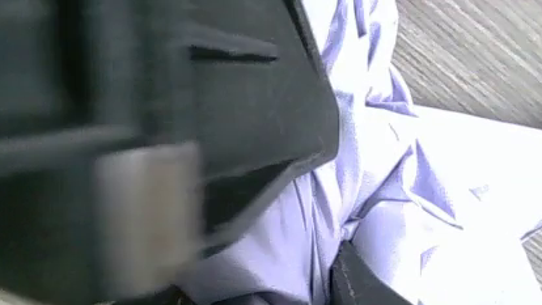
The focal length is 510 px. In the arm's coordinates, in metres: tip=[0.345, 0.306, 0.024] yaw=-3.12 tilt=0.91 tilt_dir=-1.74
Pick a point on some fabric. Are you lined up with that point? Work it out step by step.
Fabric: pixel (439, 193)
Where the gripper would land, going straight down: (272, 247)
Gap right in the picture ≈ 0.046 m
Gap up in the picture ≈ 0.016 m
Picture right, in the arm's axes = (cos(yaw), sin(yaw)) = (cos(-3.12), sin(-3.12)) = (-1.000, -0.022)
Picture up, in the arm's axes = (-sin(yaw), cos(yaw)) = (0.022, -1.000)
Move = gap right × picture right + gap up × picture up = 0.046 × (-1.000, -0.022) + 0.016 × (0.022, -1.000) = (-0.046, -0.017) m
Goal = tip + move = (0.345, 0.306) + (-0.046, -0.017) = (0.299, 0.289) m
Length of the move = √((-0.046)² + (-0.017)²) = 0.049 m
Lined up (within 0.02 m)? 0.049 ≥ 0.02, so no
